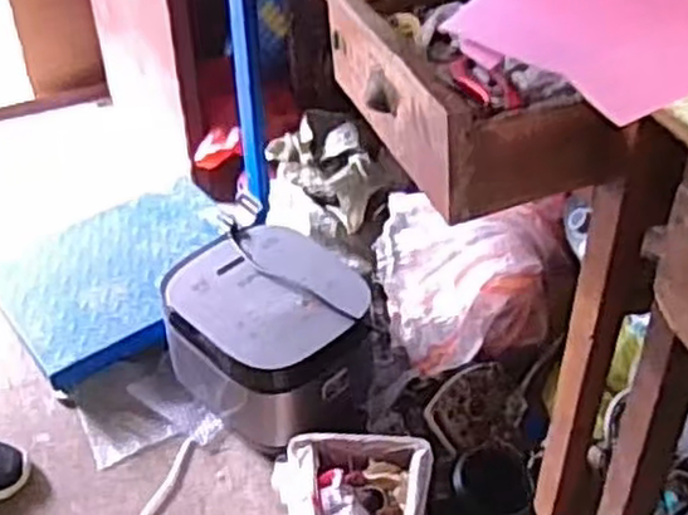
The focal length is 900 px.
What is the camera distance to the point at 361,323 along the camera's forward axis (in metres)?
1.29

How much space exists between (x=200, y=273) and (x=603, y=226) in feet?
2.23

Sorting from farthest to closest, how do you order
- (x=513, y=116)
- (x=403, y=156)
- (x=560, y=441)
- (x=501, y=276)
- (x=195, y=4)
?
(x=195, y=4) → (x=501, y=276) → (x=560, y=441) → (x=403, y=156) → (x=513, y=116)

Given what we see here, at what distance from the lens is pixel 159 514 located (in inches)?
51.97

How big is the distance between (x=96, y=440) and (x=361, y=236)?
0.54m

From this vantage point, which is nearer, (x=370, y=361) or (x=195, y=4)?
(x=370, y=361)

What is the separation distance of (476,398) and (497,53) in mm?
695

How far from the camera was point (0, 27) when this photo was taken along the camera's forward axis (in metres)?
2.56

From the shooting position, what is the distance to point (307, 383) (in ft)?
4.23

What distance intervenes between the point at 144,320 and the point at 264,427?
312 mm

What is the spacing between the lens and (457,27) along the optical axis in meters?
0.79

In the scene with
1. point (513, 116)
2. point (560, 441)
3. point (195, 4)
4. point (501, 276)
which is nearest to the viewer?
point (513, 116)

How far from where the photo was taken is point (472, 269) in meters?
1.29

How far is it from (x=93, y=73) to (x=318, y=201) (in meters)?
0.93

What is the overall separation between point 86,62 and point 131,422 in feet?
3.36

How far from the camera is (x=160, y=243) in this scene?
5.364ft

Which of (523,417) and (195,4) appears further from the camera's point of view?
(195,4)

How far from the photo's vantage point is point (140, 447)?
1409 millimetres

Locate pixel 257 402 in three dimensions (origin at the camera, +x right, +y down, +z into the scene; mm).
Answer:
(-126, 212, 1306)

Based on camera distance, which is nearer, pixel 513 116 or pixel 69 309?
pixel 513 116

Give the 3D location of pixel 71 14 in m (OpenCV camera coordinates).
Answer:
(-0.623, -0.556, 2.029)

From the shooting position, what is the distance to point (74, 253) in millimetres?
1622

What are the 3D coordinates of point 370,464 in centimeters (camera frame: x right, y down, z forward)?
(3.5, 27.2, 118.3)
